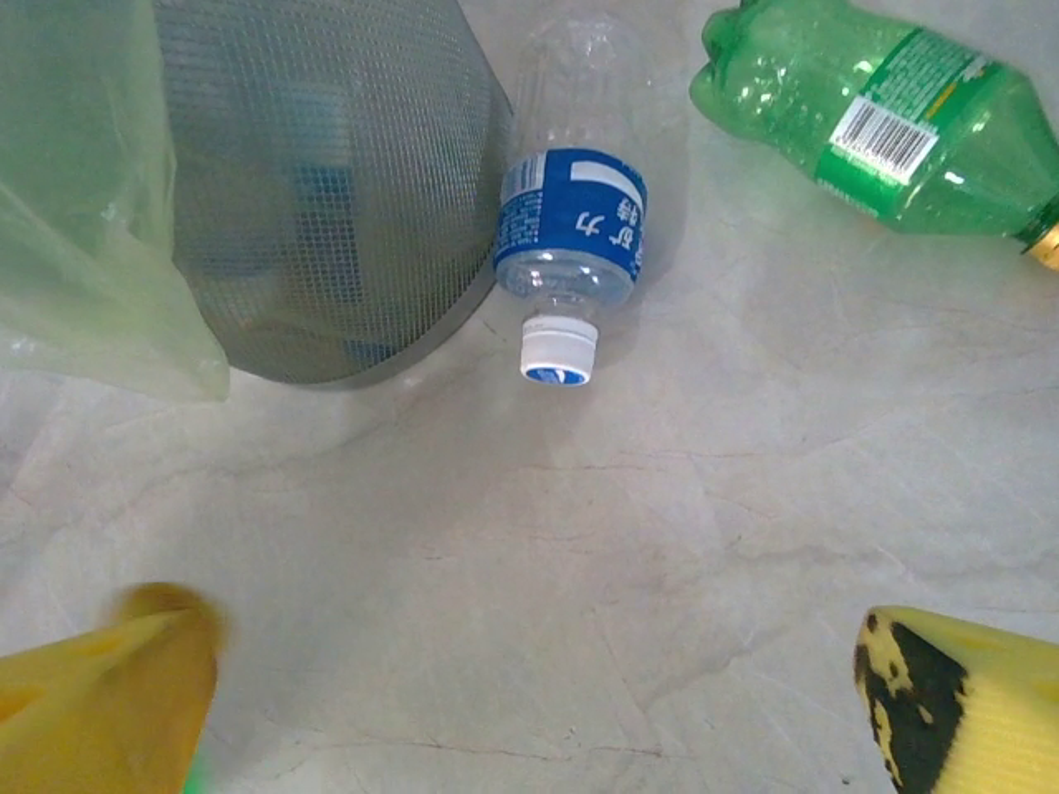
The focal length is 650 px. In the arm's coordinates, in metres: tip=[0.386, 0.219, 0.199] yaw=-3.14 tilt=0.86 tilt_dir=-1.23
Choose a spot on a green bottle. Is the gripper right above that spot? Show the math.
Green bottle: pixel (929, 133)
Spot straight below the gripper: (700, 631)
Gap right in the image ≈ 0.098 m
Gap up in the image ≈ 0.158 m
Image right, in the arm's axes = (cos(yaw), sin(yaw)) = (cos(-3.14), sin(-3.14)) = (-1.000, -0.002)
Image up, in the arm's axes = (-sin(yaw), cos(yaw)) = (0.002, -1.000)
Move = gap right * image right + gap up * image up = 0.098 * (-1.000, -0.002) + 0.158 * (0.002, -1.000) = (-0.098, -0.158) m
New position = tip + move = (0.386, 0.219) + (-0.098, -0.158) = (0.288, 0.061) m
Length of the move = sqrt((-0.098)^2 + (-0.158)^2) = 0.186 m
Lined up (within 0.02 m)? 0.186 >= 0.02, so no
